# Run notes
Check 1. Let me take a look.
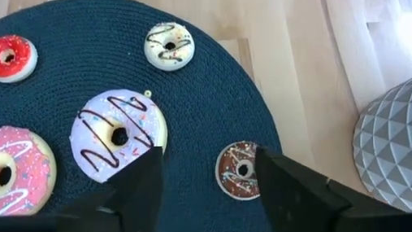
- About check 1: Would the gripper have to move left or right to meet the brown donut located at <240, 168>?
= right
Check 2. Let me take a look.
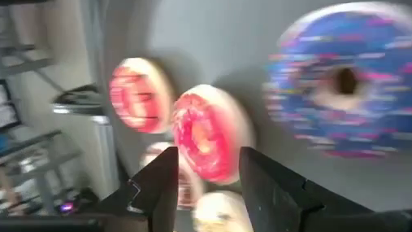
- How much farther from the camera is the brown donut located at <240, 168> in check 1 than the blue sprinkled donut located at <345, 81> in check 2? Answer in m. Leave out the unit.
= 0.138
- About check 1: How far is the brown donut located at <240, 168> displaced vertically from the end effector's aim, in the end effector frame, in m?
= 0.064 down
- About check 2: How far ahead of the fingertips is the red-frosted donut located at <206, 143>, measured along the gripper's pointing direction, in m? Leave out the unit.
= 0.014
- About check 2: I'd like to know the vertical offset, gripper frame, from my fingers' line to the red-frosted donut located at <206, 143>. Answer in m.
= 0.001 up
